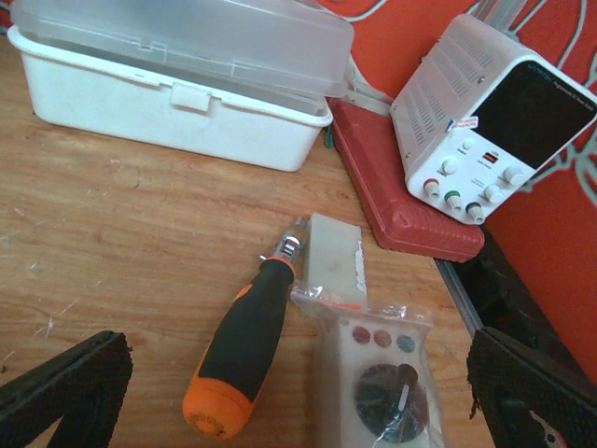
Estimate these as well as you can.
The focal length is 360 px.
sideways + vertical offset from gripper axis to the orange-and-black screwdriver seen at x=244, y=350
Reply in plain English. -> To aim the arm at the orange-and-black screwdriver seen at x=244, y=350, jog it 2.9 cm to the left and 7.4 cm down.
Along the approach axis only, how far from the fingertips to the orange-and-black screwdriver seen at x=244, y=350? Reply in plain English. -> Counting only the direction the gripper points, the orange-and-black screwdriver seen at x=244, y=350 is ahead of the jaw tips by 6.9 cm.
